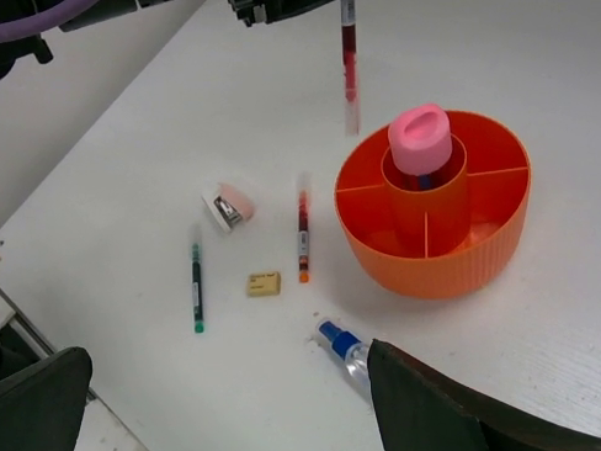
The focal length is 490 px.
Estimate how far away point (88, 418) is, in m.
0.53
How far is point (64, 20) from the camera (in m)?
0.26
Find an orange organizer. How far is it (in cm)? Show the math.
Location: (430, 244)
Edge pixels: (345, 231), (528, 184)
Span in the image = sqrt((528 - 345)^2 + (231 - 184)^2) = 189 px
Real span ≈ 14.3 cm
Depth = focal length * real span / span in the image = 490 * 14.3 / 189 = 37.1 cm
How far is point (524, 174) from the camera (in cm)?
35.8
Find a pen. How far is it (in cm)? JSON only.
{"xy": [197, 229], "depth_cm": 59.1}
